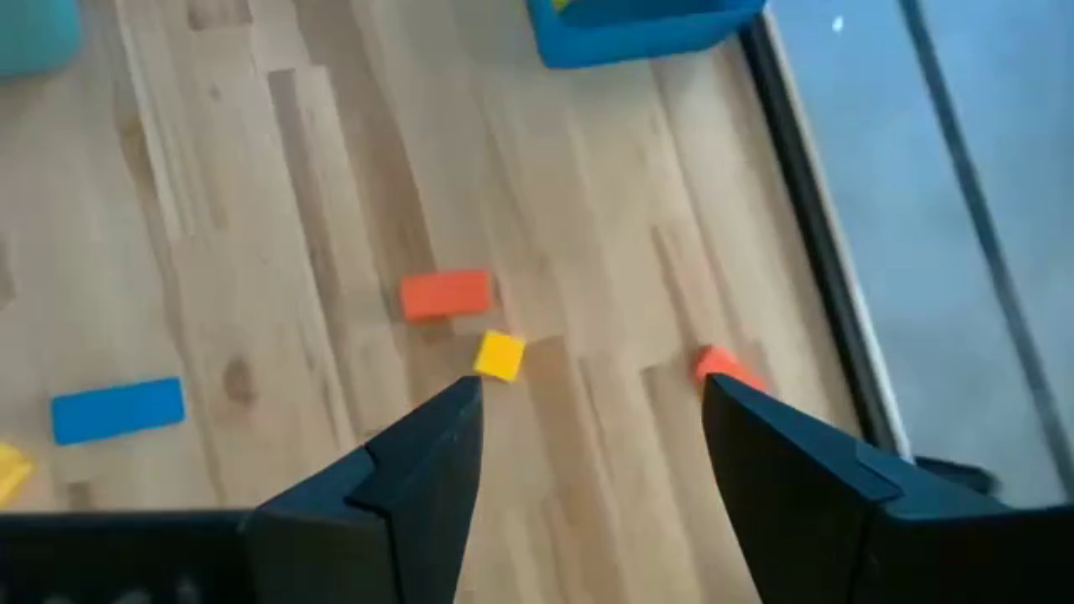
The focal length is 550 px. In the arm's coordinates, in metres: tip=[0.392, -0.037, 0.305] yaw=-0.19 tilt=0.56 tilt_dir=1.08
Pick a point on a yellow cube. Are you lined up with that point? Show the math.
Yellow cube: pixel (500, 354)
Going straight down, the gripper lands at: (485, 395)
Offset right in the picture ≈ 0.008 m
Offset up in the picture ≈ 0.029 m
Picture right, in the arm's axes = (cos(yaw), sin(yaw)) = (cos(-0.19), sin(-0.19)) = (0.982, -0.189)
Picture up, in the arm's axes = (-sin(yaw), cos(yaw)) = (0.189, 0.982)
Move = offset right · picture right + offset up · picture up = 0.008 · (0.982, -0.189) + 0.029 · (0.189, 0.982) = (0.013, 0.027) m
New position = tip + move = (0.392, -0.037) + (0.013, 0.027) = (0.405, -0.010) m
Distance to move = √(0.013² + 0.027²) = 0.030 m
Lined up (within 0.02 m)? 0.030 ≥ 0.02, so no
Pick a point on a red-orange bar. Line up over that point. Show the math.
Red-orange bar: pixel (447, 294)
Going straight down, the gripper lands at: (485, 395)
Offset right in the picture ≈ -0.032 m
Offset up in the picture ≈ 0.071 m
Picture right, in the arm's axes = (cos(yaw), sin(yaw)) = (cos(-0.19), sin(-0.19)) = (0.982, -0.189)
Picture up, in the arm's axes = (-sin(yaw), cos(yaw)) = (0.189, 0.982)
Move = offset right · picture right + offset up · picture up = -0.032 · (0.982, -0.189) + 0.071 · (0.189, 0.982) = (-0.018, 0.076) m
New position = tip + move = (0.392, -0.037) + (-0.018, 0.076) = (0.374, 0.039) m
Distance to move = √((-0.018)² + 0.076²) = 0.078 m
Already lined up (within 0.02 m)? 0.078 ≥ 0.02, so no
